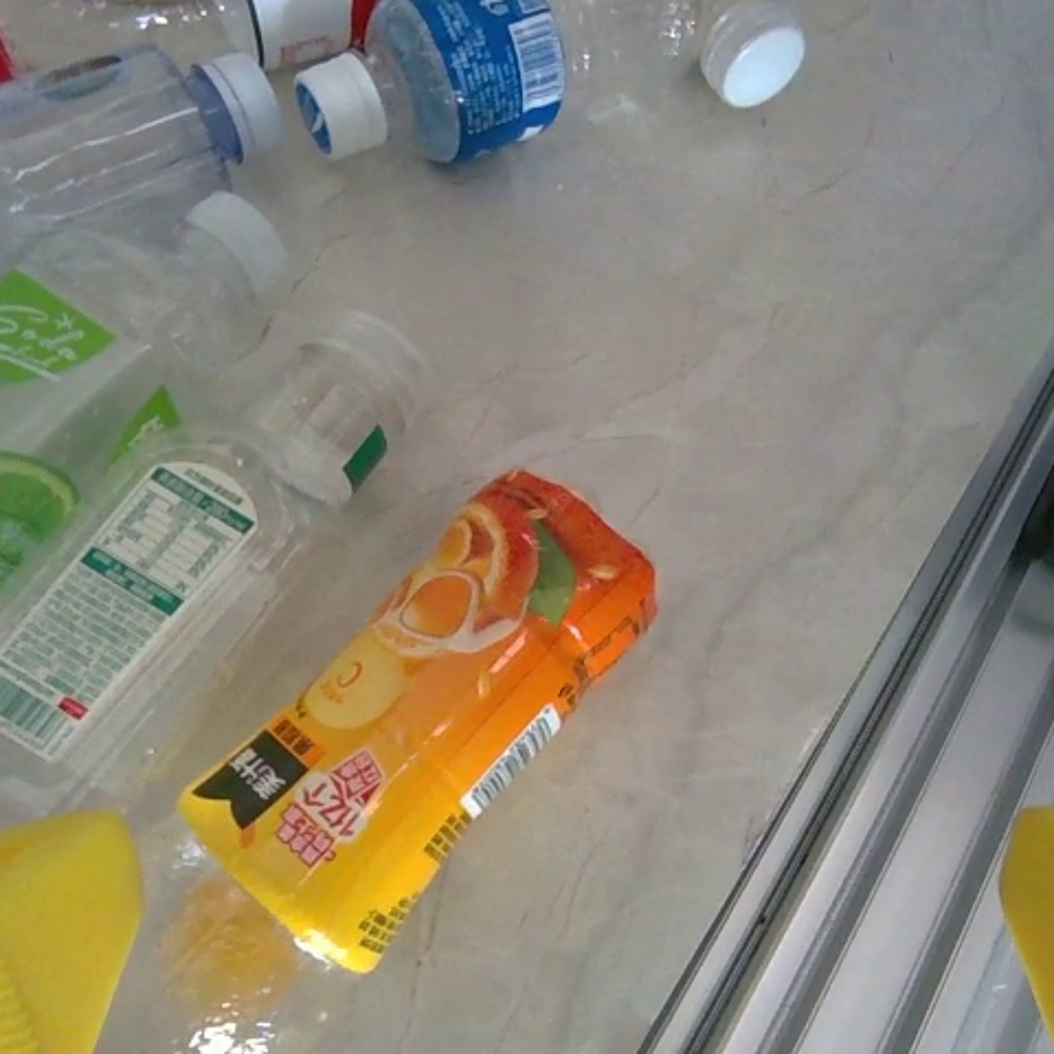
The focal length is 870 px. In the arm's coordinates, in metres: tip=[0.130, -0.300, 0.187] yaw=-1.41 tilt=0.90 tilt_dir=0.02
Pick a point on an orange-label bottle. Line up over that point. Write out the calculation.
Orange-label bottle: pixel (339, 811)
Spot straight below the gripper: (466, 901)
Error right in the image ≈ -0.034 m
Error up in the image ≈ 0.017 m
Image right, in the arm's axes = (cos(yaw), sin(yaw)) = (cos(-1.41), sin(-1.41)) = (0.160, -0.987)
Image up, in the arm's axes = (-sin(yaw), cos(yaw)) = (0.987, 0.160)
Move = error right · image right + error up · image up = -0.034 · (0.160, -0.987) + 0.017 · (0.987, 0.160) = (0.011, 0.036) m
New position = tip + move = (0.130, -0.300) + (0.011, 0.036) = (0.141, -0.264) m
Distance to move = √(0.011² + 0.036²) = 0.038 m
Already lined up (within 0.02 m)? 0.038 ≥ 0.02, so no
